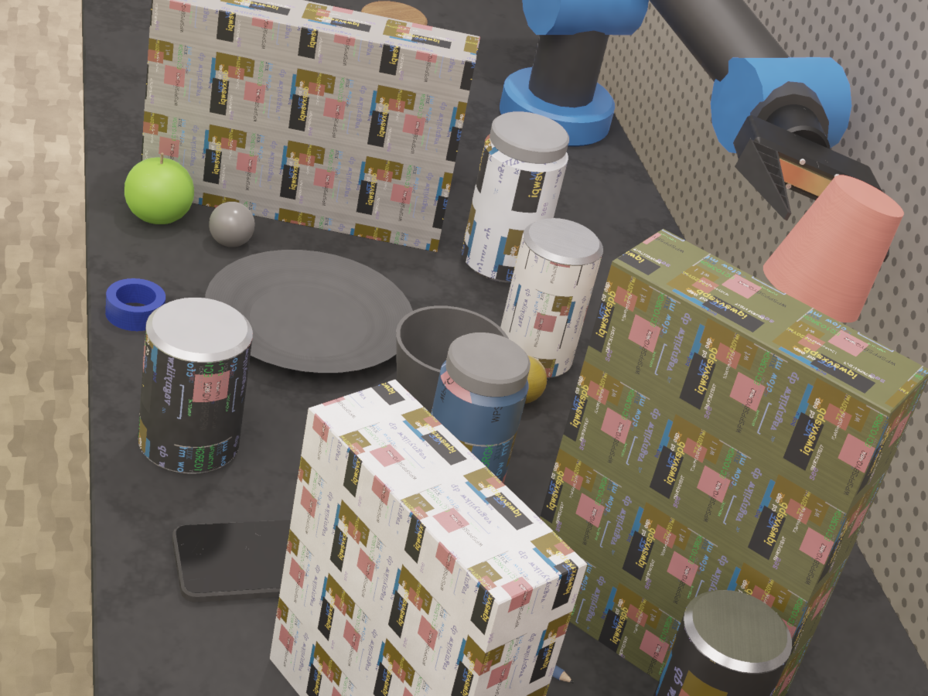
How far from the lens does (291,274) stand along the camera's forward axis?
1.33 m

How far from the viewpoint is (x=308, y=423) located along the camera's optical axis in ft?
2.86

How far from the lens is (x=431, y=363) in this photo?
4.003 ft

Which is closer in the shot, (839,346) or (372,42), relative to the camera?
(839,346)

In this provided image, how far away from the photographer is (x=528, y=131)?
1.33 m

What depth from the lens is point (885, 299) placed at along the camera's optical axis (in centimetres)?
148.4

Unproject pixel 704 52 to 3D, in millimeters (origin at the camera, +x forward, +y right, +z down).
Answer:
(1511, 237, -290)

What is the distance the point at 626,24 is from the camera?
1.58 meters

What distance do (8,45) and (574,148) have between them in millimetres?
1666

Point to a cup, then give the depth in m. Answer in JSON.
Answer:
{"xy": [837, 248], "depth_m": 1.187}

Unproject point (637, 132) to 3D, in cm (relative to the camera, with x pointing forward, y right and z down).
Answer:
(211.2, 23.8, -29.6)

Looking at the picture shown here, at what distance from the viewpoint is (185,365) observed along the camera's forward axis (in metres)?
1.05

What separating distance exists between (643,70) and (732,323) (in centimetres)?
126.8

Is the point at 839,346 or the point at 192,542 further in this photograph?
the point at 192,542

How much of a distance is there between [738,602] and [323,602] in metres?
0.25

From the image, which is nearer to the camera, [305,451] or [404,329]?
[305,451]

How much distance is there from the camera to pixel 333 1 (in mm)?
1818

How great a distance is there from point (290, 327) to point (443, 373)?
10.15 inches
